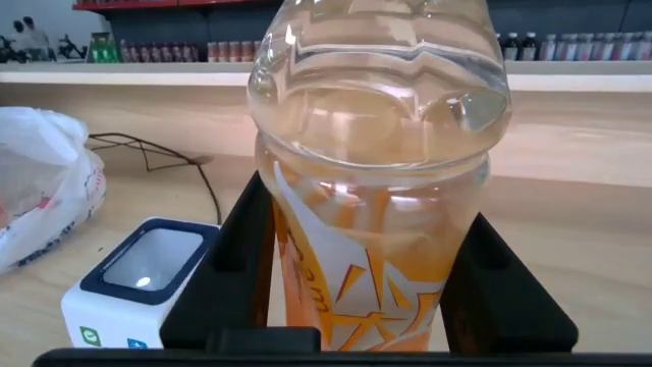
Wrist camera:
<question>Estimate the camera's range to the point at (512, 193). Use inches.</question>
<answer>18.7 inches</answer>
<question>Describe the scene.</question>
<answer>A black gripper holds a clear plastic bottle with an orange and white label above a light wood surface. To the left are a small white device with a dark-framed top and a white plastic bag, with a black cable behind them. Rows of small bottles and other items line a ledge in the background.</answer>
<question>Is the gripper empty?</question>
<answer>No, it's holding a bottle.</answer>
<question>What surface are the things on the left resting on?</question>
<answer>They are on a light wood-coloured tabletop or counter.</answer>
